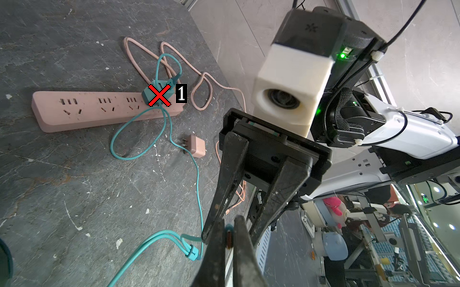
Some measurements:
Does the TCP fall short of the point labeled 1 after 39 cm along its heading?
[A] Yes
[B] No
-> B
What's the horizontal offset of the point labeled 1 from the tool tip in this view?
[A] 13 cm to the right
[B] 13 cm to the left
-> B
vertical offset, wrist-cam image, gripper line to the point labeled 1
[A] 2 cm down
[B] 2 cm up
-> B
